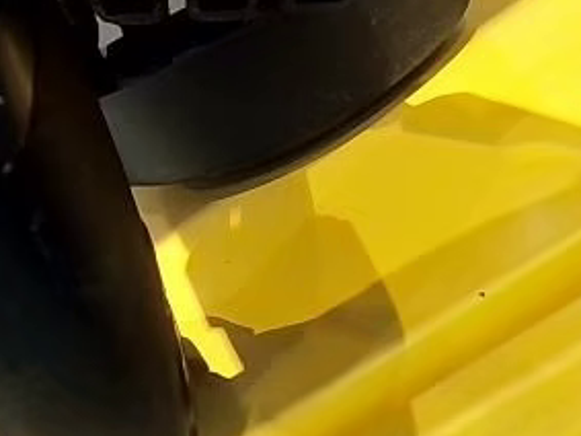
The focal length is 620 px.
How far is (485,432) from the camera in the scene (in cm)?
9.3

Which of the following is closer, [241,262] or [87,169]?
[87,169]

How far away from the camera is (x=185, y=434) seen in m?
0.08

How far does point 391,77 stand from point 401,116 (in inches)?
0.49

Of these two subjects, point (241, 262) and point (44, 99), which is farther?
point (241, 262)

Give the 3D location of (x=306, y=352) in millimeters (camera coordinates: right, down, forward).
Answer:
(2, 21, 98)

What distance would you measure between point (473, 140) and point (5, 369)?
99mm

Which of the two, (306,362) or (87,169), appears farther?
(306,362)

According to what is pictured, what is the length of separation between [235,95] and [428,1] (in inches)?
1.75

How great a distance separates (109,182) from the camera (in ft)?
0.20

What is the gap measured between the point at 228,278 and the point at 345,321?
35mm

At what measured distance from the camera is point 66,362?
61 mm

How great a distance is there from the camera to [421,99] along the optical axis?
146mm

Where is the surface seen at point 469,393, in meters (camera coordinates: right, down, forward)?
(0.025, 0.025, 0.094)

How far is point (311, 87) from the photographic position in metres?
0.13

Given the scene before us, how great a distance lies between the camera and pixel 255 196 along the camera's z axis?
147 millimetres

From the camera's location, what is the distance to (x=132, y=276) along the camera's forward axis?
0.06 metres

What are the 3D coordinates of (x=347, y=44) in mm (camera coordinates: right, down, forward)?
(11, -36, 131)

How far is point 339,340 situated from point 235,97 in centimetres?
5.7

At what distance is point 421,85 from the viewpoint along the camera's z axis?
148 millimetres

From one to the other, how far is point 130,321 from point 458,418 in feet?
0.17
